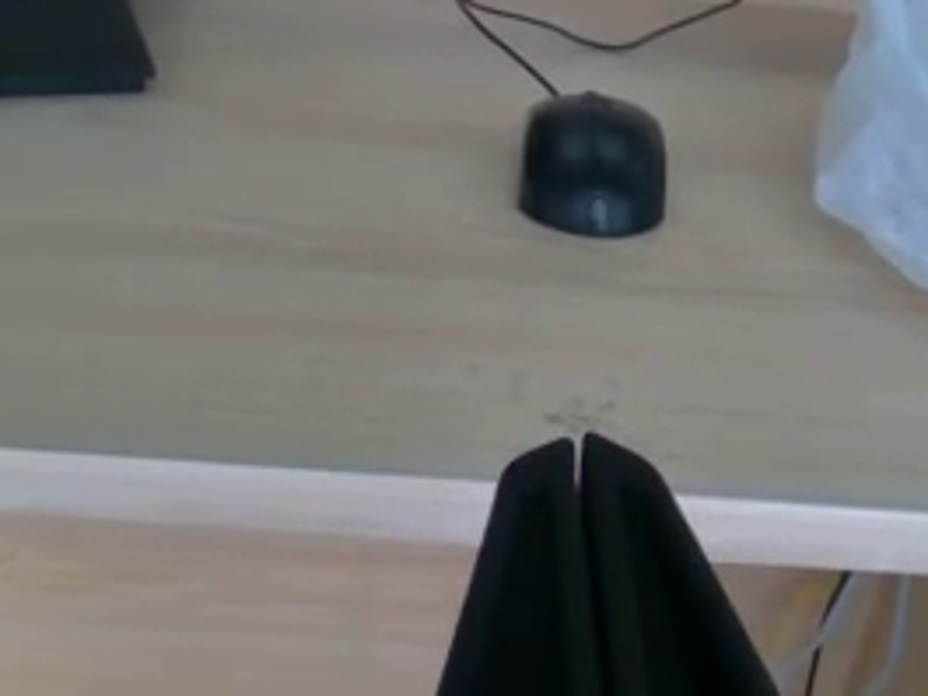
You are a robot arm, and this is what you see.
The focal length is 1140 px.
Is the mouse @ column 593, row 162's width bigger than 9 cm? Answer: Nope
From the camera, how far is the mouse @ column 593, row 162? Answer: 403 mm
